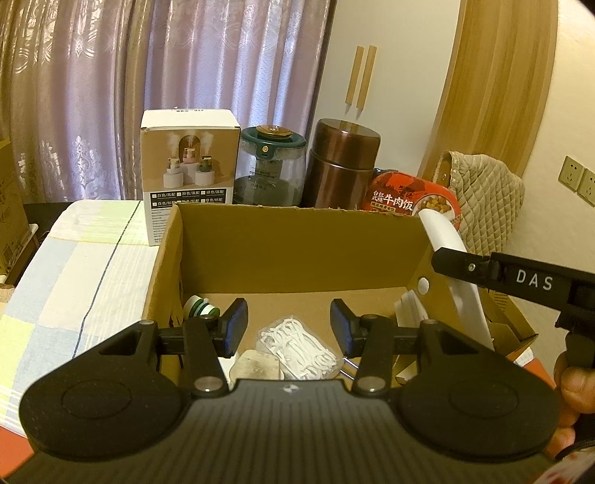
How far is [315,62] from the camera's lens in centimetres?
107.3

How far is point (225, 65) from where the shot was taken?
101.1cm

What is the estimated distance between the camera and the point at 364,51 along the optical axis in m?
0.735

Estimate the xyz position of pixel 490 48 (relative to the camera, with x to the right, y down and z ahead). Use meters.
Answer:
(0.477, -0.449, 0.412)

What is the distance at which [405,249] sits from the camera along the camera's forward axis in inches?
13.96

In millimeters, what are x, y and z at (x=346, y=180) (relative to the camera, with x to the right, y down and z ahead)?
(89, -91, 431)

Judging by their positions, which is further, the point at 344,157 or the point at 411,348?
the point at 344,157

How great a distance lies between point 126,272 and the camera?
332mm

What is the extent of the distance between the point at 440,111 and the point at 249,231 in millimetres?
507

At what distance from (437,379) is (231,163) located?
0.355 metres

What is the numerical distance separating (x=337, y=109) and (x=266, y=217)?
33.86 inches

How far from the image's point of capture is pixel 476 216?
0.606 m

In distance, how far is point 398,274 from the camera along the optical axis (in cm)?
38.3

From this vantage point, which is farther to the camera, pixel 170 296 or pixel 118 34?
pixel 118 34

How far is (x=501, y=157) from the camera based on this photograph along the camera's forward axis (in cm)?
61.1

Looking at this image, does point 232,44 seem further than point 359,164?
Yes

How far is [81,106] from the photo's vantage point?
91.2 centimetres

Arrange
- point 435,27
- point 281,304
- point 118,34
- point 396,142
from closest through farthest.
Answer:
point 281,304, point 435,27, point 396,142, point 118,34

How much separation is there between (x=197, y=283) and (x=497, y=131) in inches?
31.12

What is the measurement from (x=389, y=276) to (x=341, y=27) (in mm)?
1042

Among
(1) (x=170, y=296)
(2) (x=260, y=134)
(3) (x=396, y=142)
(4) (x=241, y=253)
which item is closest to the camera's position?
(1) (x=170, y=296)

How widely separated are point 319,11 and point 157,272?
51.10 inches

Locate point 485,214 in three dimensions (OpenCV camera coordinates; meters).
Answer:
(0.538, -0.062, 0.629)
